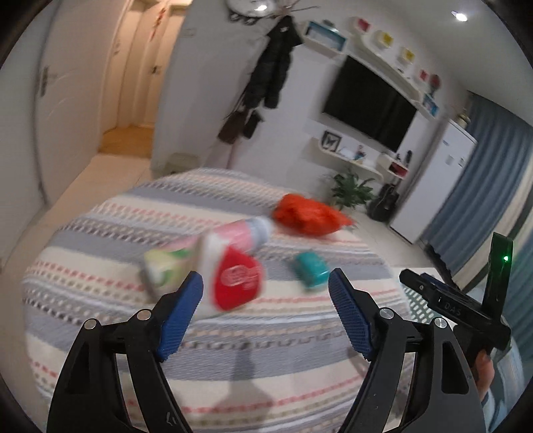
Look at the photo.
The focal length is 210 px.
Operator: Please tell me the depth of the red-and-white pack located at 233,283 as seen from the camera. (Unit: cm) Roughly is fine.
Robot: The depth is 18 cm.
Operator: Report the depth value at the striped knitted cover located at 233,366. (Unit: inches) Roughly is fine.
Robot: It's about 7 in away.
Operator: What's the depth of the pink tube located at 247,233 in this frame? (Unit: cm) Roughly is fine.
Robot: Depth: 25 cm.
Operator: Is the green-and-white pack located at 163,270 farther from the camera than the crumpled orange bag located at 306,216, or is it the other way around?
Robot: The crumpled orange bag is further away.
